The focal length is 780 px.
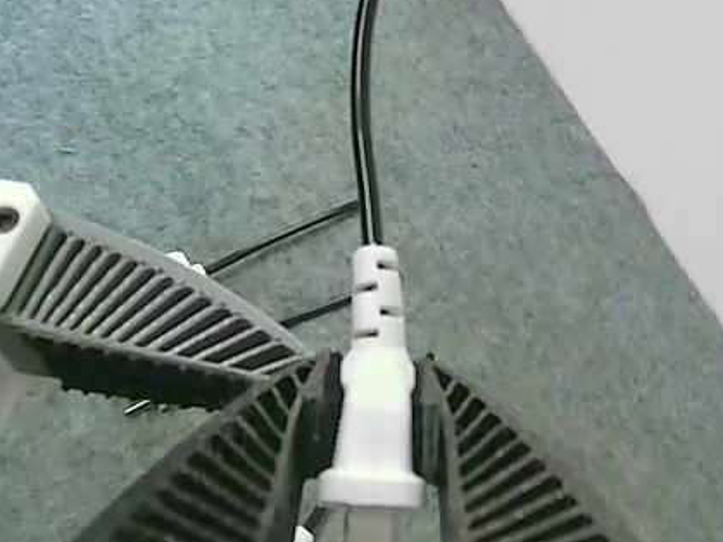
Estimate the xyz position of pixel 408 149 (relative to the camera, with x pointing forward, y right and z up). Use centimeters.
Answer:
(55.7, 3.3, 8.8)

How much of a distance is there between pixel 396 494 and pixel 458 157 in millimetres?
471

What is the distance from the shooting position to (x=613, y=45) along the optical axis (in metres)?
0.595

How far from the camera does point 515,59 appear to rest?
649mm

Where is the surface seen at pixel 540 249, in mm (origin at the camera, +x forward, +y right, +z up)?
(543, 127, 15)

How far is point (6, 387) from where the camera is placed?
0.160m

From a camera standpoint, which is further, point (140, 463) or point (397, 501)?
point (140, 463)

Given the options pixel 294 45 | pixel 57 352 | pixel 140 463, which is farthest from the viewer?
pixel 294 45

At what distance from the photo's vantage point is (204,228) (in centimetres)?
47.4

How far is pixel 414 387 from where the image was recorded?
128 millimetres

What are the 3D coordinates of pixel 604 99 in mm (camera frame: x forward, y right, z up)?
(614, 197, 140)

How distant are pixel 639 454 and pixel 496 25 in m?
0.385

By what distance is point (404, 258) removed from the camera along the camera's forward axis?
503 mm

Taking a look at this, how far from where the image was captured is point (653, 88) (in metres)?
0.570

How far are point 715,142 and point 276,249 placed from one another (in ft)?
1.039

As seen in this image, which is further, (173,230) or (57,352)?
(173,230)

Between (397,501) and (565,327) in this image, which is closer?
(397,501)

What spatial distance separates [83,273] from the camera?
145mm

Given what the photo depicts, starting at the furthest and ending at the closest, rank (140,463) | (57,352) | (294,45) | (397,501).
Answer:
(294,45) > (140,463) > (57,352) > (397,501)

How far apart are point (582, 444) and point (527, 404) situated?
0.041 meters

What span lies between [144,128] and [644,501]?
382mm

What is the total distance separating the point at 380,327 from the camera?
0.138 m

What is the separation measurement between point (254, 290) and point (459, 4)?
35.1 cm
